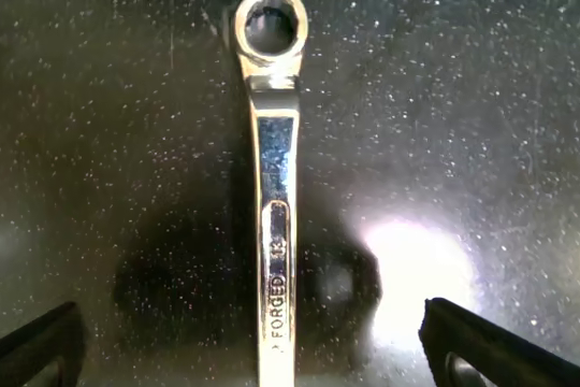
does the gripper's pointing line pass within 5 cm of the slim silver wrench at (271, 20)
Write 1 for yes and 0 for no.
0
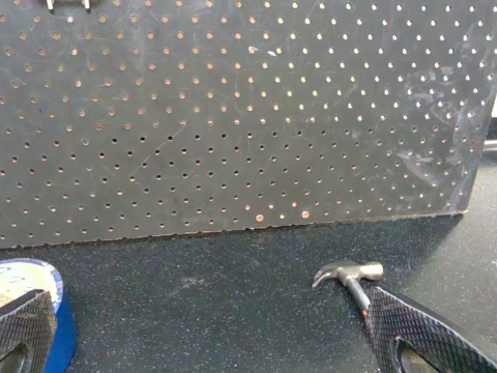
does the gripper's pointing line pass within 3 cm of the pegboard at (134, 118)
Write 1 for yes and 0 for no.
0
